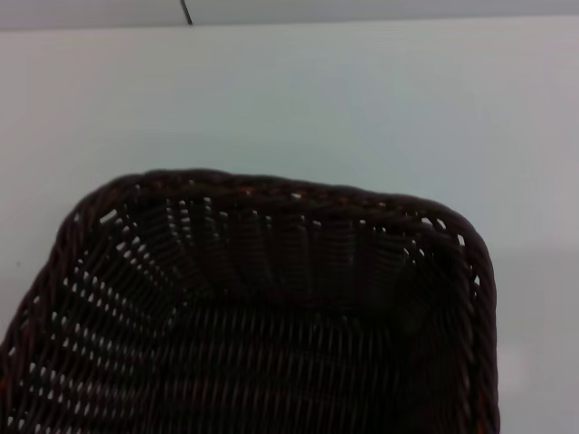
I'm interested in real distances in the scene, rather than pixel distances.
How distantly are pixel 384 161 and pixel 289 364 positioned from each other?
0.152 metres

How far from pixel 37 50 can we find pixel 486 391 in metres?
0.437

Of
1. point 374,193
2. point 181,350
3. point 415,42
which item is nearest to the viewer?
point 374,193

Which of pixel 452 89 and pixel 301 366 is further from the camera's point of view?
pixel 452 89

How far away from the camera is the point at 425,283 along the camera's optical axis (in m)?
0.253

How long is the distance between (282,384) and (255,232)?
89 millimetres

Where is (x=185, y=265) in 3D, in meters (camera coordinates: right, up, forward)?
(-0.061, -0.026, 0.300)

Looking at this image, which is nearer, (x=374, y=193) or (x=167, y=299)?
(x=374, y=193)

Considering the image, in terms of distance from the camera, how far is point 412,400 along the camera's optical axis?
0.265m

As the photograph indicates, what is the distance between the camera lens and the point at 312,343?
307mm

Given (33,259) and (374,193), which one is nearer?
(374,193)

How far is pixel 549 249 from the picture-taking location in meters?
0.328

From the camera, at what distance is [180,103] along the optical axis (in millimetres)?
415

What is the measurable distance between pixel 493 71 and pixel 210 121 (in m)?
0.208

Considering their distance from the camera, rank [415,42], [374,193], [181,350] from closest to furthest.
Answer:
[374,193] < [181,350] < [415,42]

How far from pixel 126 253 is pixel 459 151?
0.223 m

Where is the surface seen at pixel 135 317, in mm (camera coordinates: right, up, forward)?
(-87, -54, 298)

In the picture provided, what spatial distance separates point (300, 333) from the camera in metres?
0.311

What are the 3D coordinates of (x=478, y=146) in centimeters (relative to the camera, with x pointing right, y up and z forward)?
(12.2, 4.8, 36.8)

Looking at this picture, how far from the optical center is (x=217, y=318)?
0.319 metres

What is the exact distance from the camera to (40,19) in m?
0.470

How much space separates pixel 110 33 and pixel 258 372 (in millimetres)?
318

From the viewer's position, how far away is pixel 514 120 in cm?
37.5
